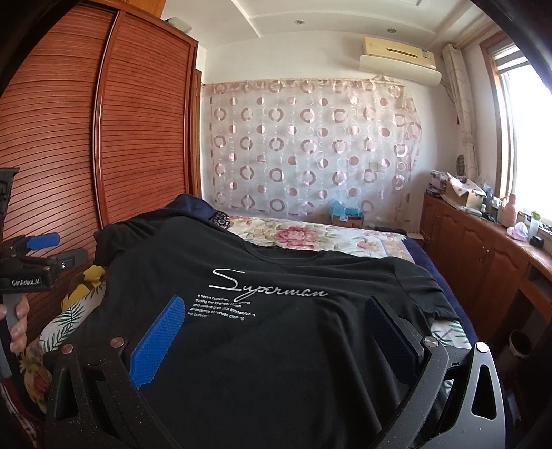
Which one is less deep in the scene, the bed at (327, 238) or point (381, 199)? the bed at (327, 238)
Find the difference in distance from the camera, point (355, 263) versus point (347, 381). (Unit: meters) 0.25 m
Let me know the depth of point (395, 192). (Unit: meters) 1.83 m
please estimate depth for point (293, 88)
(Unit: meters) 1.74 m
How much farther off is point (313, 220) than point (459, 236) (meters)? 0.98 m
